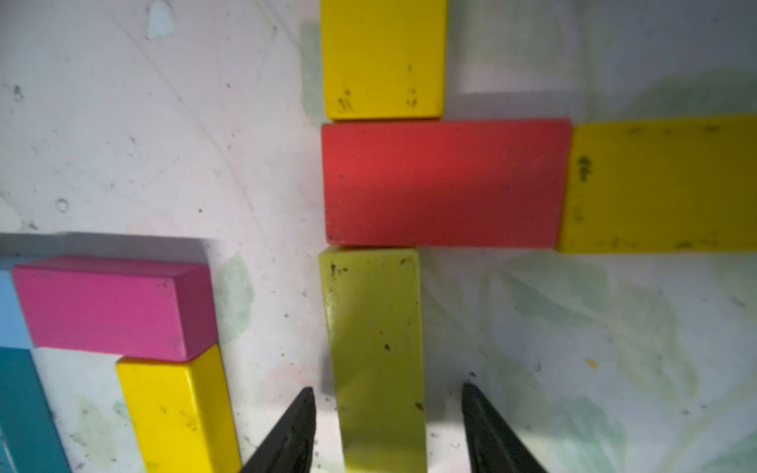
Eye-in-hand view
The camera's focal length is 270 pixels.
Query: Relative to my fingertips, how far to the side is the red block near <441, 182>?
Result: 0.6 in to the right
Query: Work out how far the red block near <441, 182> is from the camera's viewpoint.
Result: 2.6 in
